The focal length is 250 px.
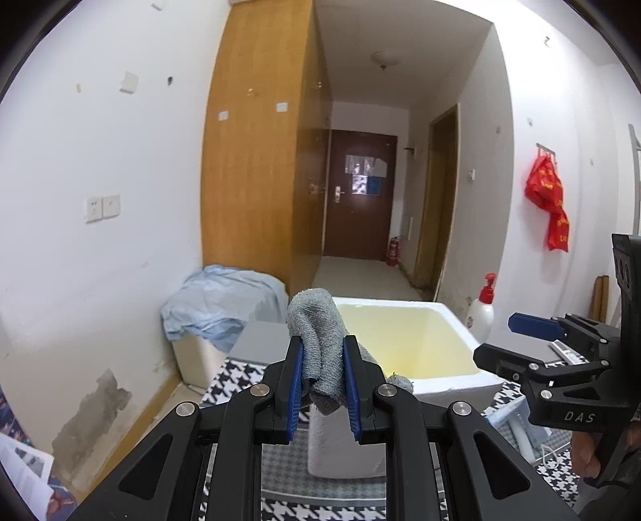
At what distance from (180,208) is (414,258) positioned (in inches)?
105.13

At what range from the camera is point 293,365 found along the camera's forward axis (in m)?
0.095

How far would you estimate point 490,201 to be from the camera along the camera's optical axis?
1.303 meters

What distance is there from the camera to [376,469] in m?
0.208

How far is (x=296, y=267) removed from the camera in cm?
160.6

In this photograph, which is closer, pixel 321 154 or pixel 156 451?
pixel 156 451

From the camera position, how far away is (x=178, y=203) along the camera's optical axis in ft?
3.642

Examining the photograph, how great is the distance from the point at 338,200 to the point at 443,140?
6.179ft

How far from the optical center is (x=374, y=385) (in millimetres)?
86

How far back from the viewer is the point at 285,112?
3.710ft

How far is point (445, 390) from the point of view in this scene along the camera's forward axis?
0.540 ft

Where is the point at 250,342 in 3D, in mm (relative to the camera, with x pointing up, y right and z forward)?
(-131, -148, 481)

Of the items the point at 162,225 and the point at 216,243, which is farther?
the point at 216,243

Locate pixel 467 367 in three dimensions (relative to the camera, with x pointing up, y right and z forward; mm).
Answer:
(-92, 151, 213)

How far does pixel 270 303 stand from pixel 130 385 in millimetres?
852

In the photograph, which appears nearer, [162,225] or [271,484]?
[271,484]

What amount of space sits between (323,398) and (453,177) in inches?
94.34
